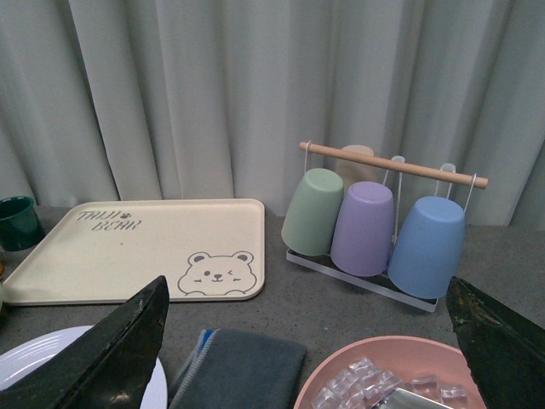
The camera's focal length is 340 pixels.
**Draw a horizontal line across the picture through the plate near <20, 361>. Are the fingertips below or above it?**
Above.

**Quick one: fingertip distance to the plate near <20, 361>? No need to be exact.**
42 cm.

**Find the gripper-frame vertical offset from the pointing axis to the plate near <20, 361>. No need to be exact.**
Down: 26 cm.

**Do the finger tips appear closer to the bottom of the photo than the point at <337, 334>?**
No.

